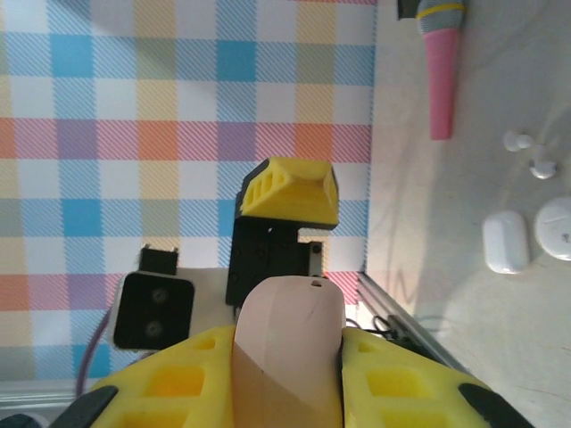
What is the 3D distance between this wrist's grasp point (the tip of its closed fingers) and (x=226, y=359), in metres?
0.024

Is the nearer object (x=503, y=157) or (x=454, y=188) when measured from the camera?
(x=503, y=157)

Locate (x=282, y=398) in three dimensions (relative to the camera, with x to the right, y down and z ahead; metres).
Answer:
(0.000, 0.040, 0.076)

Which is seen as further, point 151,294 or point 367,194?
point 367,194

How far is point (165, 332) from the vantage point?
192 millimetres

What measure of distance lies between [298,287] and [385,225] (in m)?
0.613

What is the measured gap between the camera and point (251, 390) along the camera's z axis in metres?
0.078

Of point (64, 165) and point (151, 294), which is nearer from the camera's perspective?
point (151, 294)

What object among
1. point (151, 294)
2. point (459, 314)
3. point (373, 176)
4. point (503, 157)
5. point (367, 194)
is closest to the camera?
point (151, 294)

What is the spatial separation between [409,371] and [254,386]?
0.109 feet

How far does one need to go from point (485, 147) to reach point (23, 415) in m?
1.092

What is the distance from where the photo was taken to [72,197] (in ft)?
2.576

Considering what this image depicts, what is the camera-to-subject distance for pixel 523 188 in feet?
1.072

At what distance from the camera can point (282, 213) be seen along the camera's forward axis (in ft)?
0.630

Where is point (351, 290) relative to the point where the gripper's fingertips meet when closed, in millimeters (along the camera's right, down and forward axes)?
(170, 150, 769)

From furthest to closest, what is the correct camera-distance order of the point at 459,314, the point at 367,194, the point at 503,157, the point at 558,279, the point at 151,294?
the point at 367,194, the point at 459,314, the point at 503,157, the point at 558,279, the point at 151,294

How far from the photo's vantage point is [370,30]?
0.782 meters

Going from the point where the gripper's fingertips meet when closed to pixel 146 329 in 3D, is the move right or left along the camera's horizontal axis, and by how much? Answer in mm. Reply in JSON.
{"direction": "left", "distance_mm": 74}

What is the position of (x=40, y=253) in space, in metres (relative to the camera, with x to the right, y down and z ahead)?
(-0.555, 0.089, 0.801)

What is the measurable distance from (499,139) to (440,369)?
1.206ft

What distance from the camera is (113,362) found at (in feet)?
2.775

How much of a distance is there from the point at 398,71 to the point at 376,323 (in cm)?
48.3

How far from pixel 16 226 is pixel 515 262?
94.4 centimetres

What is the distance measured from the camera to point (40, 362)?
0.842m

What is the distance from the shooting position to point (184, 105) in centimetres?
77.4

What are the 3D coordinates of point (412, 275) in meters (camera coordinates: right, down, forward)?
(0.210, 0.097, 0.559)

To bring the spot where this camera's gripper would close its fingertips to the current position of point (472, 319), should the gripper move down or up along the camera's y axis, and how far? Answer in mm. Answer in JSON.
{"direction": "down", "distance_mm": 87}
